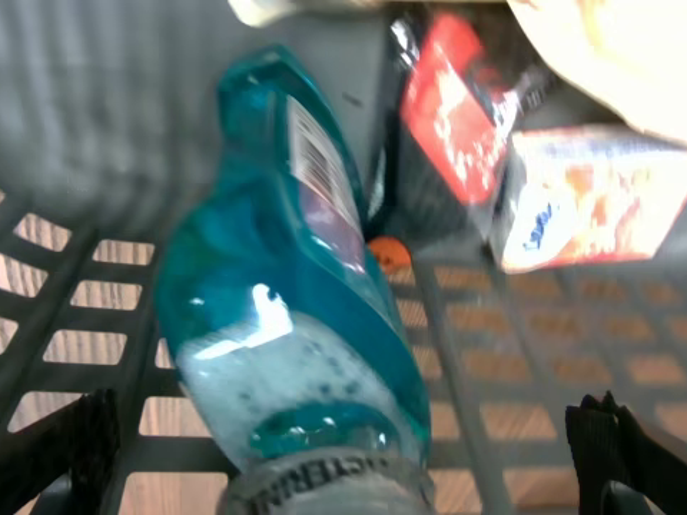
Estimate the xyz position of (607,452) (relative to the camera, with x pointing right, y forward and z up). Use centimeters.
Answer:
(4.7, 8.2, -3.5)

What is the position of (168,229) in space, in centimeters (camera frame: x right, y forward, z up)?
(-7.3, 19.3, 1.2)

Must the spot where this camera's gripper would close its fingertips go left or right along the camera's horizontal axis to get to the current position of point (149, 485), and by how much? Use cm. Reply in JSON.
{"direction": "left", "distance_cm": 5.0}

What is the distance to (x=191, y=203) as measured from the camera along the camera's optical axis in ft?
0.635

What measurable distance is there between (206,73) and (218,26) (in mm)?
17

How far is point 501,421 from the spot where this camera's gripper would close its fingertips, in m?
0.086

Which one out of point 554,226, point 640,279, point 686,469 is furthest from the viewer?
point 640,279

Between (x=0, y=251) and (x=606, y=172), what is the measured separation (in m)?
0.220

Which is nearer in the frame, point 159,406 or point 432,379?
point 159,406

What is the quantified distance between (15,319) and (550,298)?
0.684 ft

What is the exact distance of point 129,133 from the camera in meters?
0.176

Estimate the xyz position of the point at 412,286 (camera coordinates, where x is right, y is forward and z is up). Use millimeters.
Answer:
(30, 198, -13)

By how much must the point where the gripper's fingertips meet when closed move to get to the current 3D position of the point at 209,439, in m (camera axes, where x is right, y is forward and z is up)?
(-0.038, 0.039, -0.019)

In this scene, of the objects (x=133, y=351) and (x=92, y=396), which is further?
(x=133, y=351)

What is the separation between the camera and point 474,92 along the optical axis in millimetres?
158

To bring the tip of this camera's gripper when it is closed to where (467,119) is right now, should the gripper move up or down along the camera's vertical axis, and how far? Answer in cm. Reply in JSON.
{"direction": "up", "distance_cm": 8.2}

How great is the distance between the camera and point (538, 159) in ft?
0.566

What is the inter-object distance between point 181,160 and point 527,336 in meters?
0.157

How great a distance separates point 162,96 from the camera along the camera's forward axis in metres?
0.169

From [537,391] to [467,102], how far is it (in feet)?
0.352

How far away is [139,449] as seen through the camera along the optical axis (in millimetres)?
127

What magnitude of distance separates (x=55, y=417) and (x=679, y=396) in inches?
8.24

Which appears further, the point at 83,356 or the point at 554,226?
the point at 554,226

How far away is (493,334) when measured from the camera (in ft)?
0.615

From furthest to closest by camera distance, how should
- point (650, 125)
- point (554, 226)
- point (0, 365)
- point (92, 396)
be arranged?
1. point (554, 226)
2. point (650, 125)
3. point (0, 365)
4. point (92, 396)

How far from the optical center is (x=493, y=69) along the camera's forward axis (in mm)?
155

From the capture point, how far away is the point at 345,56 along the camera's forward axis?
0.169 m
